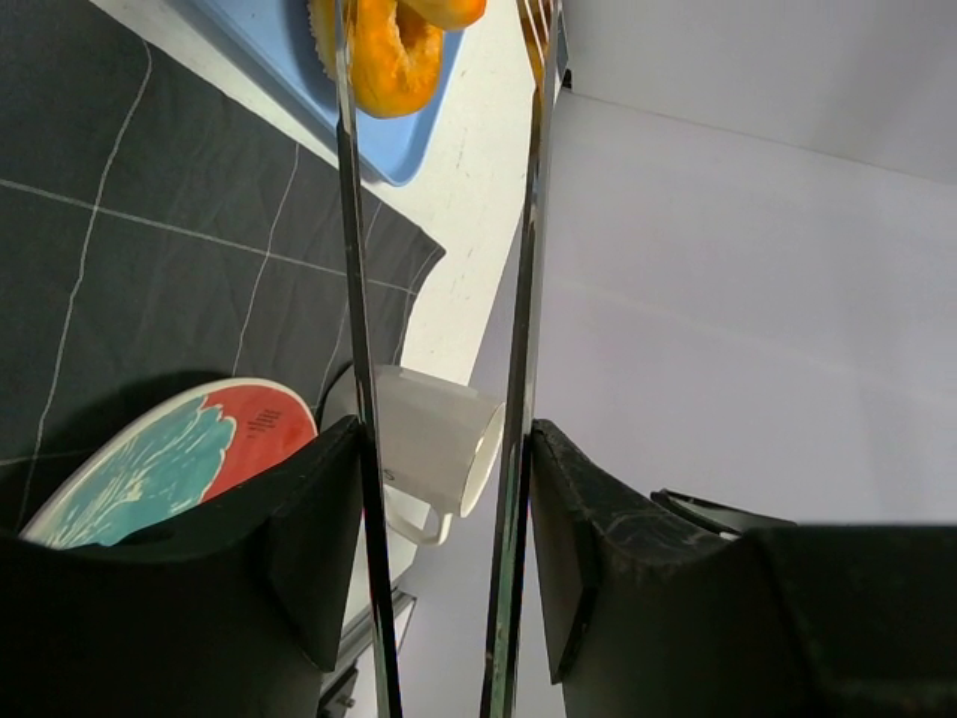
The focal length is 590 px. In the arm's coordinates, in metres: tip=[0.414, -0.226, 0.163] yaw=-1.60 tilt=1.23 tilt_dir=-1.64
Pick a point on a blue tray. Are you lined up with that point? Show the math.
Blue tray: pixel (263, 36)
Going straight down, the gripper lands at: (27, 300)
Error right in the image ≈ 0.133 m
Error up in the image ≈ 0.024 m
Image right, in the arm's axes = (cos(yaw), sin(yaw)) = (cos(-1.60), sin(-1.60)) = (-0.029, -1.000)
Image up, in the arm's axes = (-sin(yaw), cos(yaw)) = (1.000, -0.029)
Move = error right · image right + error up · image up = 0.133 · (-0.029, -1.000) + 0.024 · (1.000, -0.029) = (0.020, -0.134) m
Goal = tip + move = (0.414, -0.226) + (0.020, -0.134) = (0.434, -0.360) m
Distance to move = √(0.020² + (-0.134)²) = 0.135 m
Lined up (within 0.02 m)? 0.135 ≥ 0.02, so no
